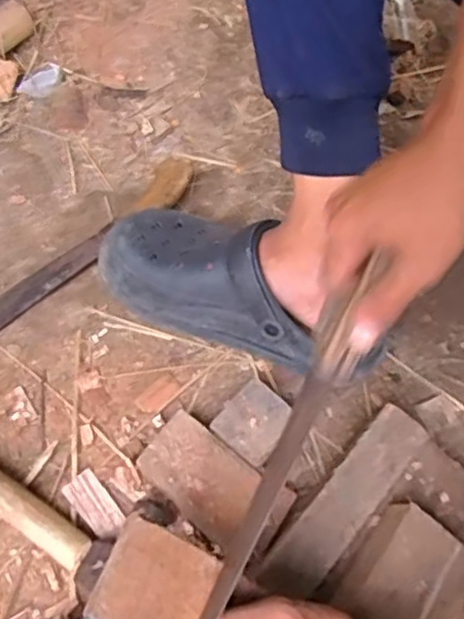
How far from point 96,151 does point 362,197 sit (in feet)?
1.462

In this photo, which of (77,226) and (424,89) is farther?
(424,89)

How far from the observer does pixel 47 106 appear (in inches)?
30.24

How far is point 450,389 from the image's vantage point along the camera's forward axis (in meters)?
0.669

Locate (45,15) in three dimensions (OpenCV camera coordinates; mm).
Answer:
(-256, -409, 819)

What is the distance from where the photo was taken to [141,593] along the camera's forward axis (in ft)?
1.333

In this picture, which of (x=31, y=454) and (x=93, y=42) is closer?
(x=31, y=454)

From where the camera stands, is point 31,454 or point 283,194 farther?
point 283,194

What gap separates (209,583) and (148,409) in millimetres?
206

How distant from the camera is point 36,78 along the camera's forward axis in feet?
2.536

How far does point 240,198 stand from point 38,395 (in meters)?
0.318

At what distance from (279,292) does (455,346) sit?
0.208 m

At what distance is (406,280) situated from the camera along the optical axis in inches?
15.58

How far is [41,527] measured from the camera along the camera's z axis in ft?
1.715

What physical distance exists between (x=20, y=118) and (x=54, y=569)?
511 mm

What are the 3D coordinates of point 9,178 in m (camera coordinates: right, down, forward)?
(-0.253, -0.148, 0.694)

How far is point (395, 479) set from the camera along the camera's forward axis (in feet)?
1.839

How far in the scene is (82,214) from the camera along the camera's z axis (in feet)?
2.262

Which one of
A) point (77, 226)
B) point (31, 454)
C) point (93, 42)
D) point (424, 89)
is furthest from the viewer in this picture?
point (424, 89)

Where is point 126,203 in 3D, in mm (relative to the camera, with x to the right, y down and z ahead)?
(-118, -119, 706)

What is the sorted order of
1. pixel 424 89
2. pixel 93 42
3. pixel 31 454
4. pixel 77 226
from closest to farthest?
pixel 31 454 → pixel 77 226 → pixel 93 42 → pixel 424 89

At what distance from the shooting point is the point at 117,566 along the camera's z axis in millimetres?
408

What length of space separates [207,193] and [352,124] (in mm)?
240
